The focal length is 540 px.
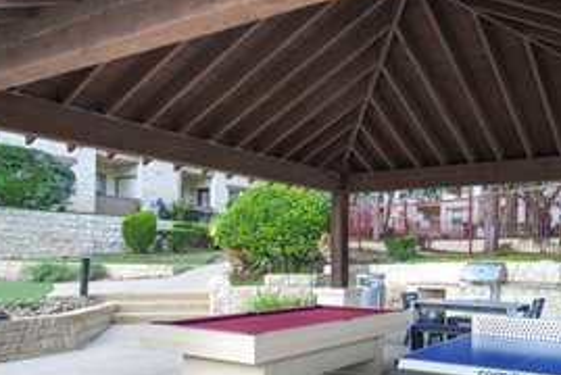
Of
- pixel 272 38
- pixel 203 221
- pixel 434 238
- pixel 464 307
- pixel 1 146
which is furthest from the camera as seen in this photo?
pixel 203 221

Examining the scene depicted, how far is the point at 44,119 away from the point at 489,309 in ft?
20.1

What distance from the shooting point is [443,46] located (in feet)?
19.1

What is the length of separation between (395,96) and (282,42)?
212 cm

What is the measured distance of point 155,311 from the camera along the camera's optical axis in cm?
1272

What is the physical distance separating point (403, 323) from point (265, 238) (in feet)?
25.1

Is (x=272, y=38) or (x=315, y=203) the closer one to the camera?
(x=272, y=38)

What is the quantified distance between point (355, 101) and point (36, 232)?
51.1ft

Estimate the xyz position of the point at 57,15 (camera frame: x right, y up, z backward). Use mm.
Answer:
(-1366, 1068, -4097)

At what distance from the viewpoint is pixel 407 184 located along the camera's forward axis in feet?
30.4

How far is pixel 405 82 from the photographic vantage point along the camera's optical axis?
697 cm

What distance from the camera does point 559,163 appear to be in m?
7.24

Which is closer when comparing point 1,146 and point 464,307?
point 464,307

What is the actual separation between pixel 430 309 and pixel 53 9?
6.27 meters

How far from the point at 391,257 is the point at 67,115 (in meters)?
9.95

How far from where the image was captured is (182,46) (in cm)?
565

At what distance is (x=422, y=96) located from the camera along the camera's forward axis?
713cm

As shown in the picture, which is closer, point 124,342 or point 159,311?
point 124,342

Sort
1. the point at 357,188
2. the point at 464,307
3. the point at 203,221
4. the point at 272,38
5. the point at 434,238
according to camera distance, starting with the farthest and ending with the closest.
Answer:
the point at 203,221
the point at 434,238
the point at 357,188
the point at 464,307
the point at 272,38

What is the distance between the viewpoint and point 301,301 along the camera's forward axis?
10.1 meters

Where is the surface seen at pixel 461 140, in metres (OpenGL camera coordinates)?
(2.64, 0.68, -7.60)

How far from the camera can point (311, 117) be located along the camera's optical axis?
783 cm

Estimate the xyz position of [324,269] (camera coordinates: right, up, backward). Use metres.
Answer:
(1.31, -2.38, -15.40)
